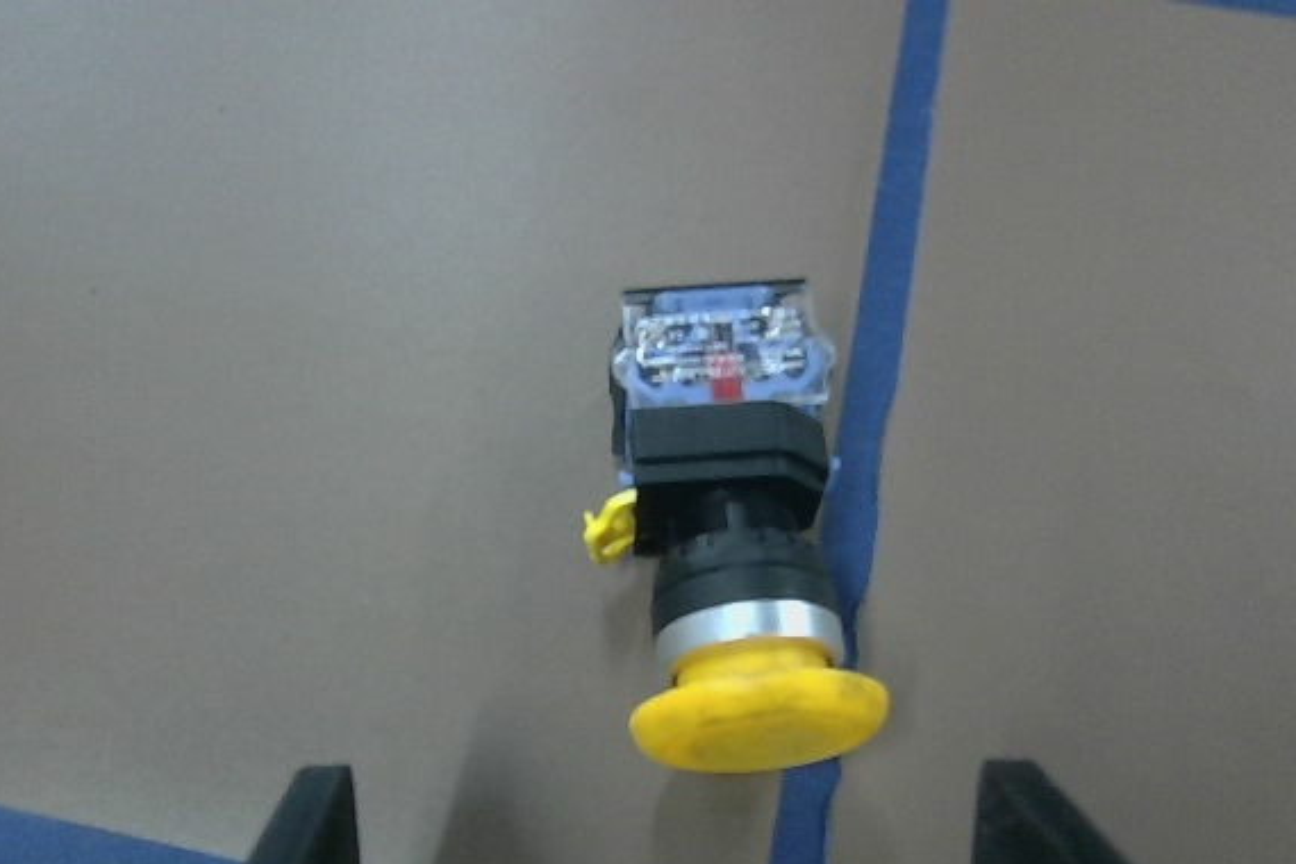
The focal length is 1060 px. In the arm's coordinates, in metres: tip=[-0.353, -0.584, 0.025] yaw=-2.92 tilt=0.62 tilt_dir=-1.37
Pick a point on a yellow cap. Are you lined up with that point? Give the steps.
Yellow cap: pixel (762, 703)
Going straight down, the gripper lands at: (657, 818)
Gap right in the picture ≈ 0.014 m
Gap up in the picture ≈ 0.010 m
Picture right, in the arm's axes = (cos(yaw), sin(yaw)) = (cos(-2.92), sin(-2.92)) = (-0.976, -0.220)
Picture up, in the arm's axes = (-sin(yaw), cos(yaw)) = (0.220, -0.976)
Move = gap right × picture right + gap up × picture up = 0.014 × (-0.976, -0.220) + 0.010 × (0.220, -0.976) = (-0.011, -0.013) m
New position = tip + move = (-0.353, -0.584) + (-0.011, -0.013) = (-0.364, -0.597) m
Length of the move = √((-0.011)² + (-0.013)²) = 0.017 m
Lined up (within 0.02 m)? 0.017 < 0.02, so yes
